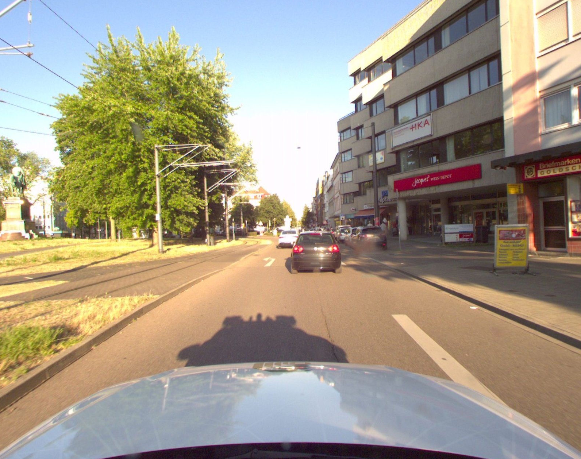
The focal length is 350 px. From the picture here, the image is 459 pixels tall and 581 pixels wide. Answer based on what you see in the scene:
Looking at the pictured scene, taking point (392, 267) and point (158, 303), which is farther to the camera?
point (392, 267)

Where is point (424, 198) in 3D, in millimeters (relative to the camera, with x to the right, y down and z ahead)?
(11956, -2730, 32421)

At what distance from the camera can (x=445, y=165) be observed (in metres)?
25.3

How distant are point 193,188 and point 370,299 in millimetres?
25942

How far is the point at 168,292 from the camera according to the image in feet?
27.1

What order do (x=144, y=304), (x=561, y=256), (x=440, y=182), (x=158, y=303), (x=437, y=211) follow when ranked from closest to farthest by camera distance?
(x=144, y=304) < (x=158, y=303) < (x=561, y=256) < (x=440, y=182) < (x=437, y=211)

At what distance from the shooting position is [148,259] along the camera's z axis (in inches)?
769

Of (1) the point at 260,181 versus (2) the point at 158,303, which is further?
(1) the point at 260,181

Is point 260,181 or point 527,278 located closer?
point 527,278

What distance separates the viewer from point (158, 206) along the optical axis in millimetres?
27460

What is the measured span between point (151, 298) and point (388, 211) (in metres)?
42.8

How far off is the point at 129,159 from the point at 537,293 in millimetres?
27010

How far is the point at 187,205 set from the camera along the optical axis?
25098 mm

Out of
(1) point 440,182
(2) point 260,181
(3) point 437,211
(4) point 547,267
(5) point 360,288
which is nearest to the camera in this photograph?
(5) point 360,288

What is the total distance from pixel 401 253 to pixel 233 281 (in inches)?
449

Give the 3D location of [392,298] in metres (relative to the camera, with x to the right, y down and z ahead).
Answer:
(2.14, 1.45, 7.61)

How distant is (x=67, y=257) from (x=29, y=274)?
728 cm

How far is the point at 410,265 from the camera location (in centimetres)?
1376

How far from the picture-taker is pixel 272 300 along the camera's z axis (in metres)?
7.76

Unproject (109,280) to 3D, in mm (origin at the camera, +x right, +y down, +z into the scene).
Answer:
(-5980, 1669, 11395)

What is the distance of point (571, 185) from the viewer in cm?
1309

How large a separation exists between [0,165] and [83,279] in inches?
3162

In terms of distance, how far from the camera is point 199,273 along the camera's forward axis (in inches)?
497
